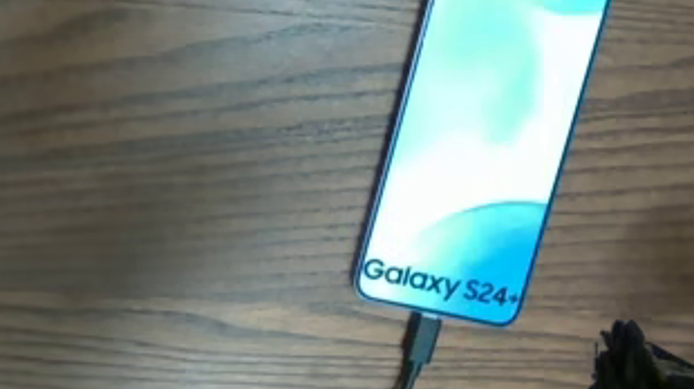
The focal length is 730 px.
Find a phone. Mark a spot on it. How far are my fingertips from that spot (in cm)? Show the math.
Where the fingertips would meet: at (253, 372), depth ≈ 9.5 cm
Phone: at (518, 1), depth ≈ 29.9 cm
Ahead = object depth − fingertip depth = 29.9 − 9.5 = 20.4 cm
Right of the fingertips ≈ 10.7 cm
Down from the fingertips ≈ -8.1 cm
Total distance = √(ahead² + right² + down²) = √(20.4² + 10.7² + (-8.1)²) = 24.4 cm
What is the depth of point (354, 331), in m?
0.32
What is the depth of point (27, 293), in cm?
30.1
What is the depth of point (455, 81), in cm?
30.1
